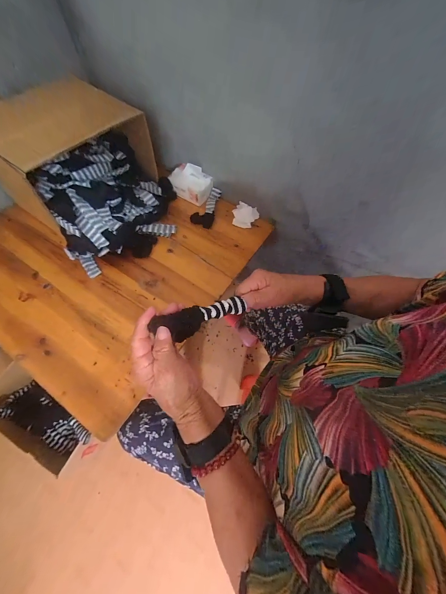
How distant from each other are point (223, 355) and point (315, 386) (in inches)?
30.92

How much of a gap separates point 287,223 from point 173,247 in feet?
1.244

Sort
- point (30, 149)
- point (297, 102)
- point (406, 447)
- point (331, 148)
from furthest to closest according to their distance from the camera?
point (30, 149) > point (331, 148) > point (297, 102) > point (406, 447)

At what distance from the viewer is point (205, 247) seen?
0.713 metres

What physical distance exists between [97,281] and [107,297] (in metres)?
0.059

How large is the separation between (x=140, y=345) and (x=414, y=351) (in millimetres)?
282

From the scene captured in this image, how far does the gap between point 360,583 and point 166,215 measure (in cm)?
78.8

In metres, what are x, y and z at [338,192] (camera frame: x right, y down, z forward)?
(0.301, -0.274, 0.590)

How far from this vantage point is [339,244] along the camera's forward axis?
2.274ft

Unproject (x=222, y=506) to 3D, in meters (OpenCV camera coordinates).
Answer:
(0.000, 0.223, 0.251)

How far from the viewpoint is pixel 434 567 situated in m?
0.115

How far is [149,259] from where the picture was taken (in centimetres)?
68.1

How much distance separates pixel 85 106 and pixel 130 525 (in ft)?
4.167

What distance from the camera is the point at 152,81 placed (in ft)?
2.446

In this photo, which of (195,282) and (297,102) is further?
(195,282)

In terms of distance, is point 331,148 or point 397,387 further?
point 331,148

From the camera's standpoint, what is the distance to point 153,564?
0.733m

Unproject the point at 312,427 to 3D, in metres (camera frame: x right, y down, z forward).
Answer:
(0.091, 0.131, 0.235)

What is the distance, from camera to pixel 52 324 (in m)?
0.574

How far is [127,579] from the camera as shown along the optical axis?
72.1 centimetres

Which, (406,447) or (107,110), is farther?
(107,110)

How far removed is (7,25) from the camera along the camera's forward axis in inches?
20.00

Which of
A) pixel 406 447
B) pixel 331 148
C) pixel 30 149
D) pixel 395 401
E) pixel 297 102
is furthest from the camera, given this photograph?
pixel 30 149
